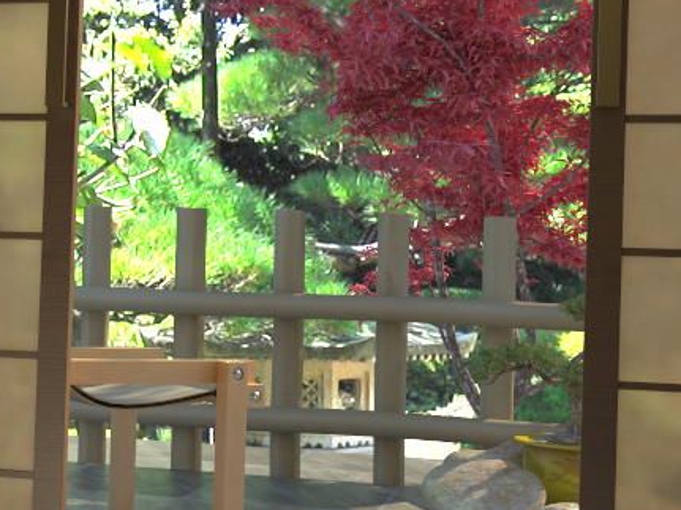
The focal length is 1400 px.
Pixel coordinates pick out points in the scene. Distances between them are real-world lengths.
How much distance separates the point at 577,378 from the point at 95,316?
2.04 m

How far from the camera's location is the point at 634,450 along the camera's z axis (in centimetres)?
269

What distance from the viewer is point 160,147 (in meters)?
8.85

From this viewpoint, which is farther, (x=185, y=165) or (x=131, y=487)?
(x=185, y=165)

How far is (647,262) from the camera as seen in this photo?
2.69 metres

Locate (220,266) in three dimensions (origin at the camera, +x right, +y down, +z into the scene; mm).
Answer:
(-765, 71, 8889)

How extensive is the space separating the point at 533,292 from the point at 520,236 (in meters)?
2.96

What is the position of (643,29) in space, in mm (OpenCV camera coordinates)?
(565, -424, 2702)

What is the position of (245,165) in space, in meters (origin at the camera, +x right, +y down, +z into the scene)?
(-0.61, -0.57, 8.91)

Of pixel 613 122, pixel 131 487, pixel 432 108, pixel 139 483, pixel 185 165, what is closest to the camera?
pixel 613 122

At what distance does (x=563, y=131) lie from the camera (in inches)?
252

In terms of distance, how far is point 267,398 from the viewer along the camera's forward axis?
350 inches

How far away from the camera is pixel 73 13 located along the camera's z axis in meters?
2.87

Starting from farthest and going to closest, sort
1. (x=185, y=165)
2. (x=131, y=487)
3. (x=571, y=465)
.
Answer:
(x=185, y=165), (x=571, y=465), (x=131, y=487)

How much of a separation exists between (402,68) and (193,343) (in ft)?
4.64

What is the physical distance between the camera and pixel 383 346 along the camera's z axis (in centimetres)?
535

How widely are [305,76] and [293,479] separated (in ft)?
13.5

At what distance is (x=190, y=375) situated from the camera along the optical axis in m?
3.60

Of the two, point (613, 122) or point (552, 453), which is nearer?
point (613, 122)

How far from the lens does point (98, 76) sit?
8795mm

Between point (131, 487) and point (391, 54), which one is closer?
point (131, 487)

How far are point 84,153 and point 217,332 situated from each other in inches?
55.7

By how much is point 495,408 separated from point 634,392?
2616 mm
